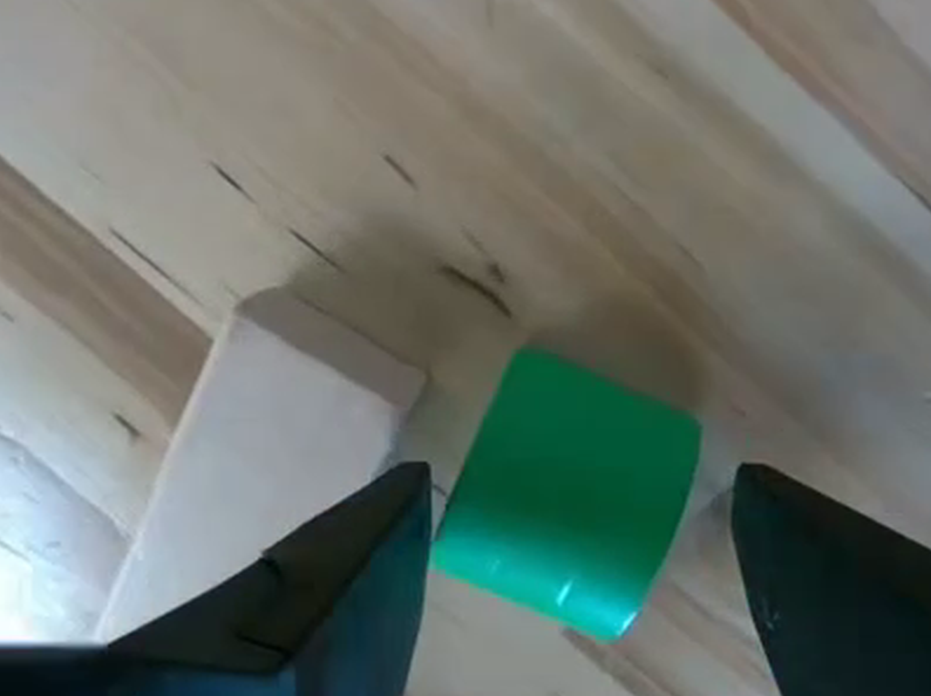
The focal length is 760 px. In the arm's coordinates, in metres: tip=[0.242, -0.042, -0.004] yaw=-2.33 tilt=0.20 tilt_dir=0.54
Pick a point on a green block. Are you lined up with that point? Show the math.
Green block: at (563, 497)
Spot straight below the gripper: (596, 502)
Offset right in the image ≈ -0.004 m
Offset up in the image ≈ 0.004 m
Image right, in the arm's axes = (cos(yaw), sin(yaw)) = (cos(-2.33), sin(-2.33)) = (-0.688, -0.725)
Image up, in the arm's axes = (-sin(yaw), cos(yaw)) = (0.725, -0.688)
Move = offset right · image right + offset up · image up = -0.004 · (-0.688, -0.725) + 0.004 · (0.725, -0.688) = (0.006, 0.000) m
Target = tip + move = (0.242, -0.042) + (0.006, 0.000) = (0.248, -0.042) m
Length of the move = √(0.006² + 0.000²) = 0.006 m
Lined up (within 0.02 m)? 0.006 < 0.02, so yes
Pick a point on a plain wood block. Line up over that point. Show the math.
Plain wood block: at (249, 469)
Spot straight below the gripper: (596, 502)
Offset right in the image ≈ -0.054 m
Offset up in the image ≈ 0.001 m
Image right, in the arm's axes = (cos(yaw), sin(yaw)) = (cos(-2.33), sin(-2.33)) = (-0.688, -0.725)
Image up, in the arm's axes = (-sin(yaw), cos(yaw)) = (0.725, -0.688)
Move = offset right · image right + offset up · image up = -0.054 · (-0.688, -0.725) + 0.001 · (0.725, -0.688) = (0.038, 0.038) m
Target = tip + move = (0.242, -0.042) + (0.038, 0.038) = (0.280, -0.004) m
Length of the move = √(0.038² + 0.038²) = 0.054 m
Already lined up (within 0.02 m)? 0.054 ≥ 0.02, so no
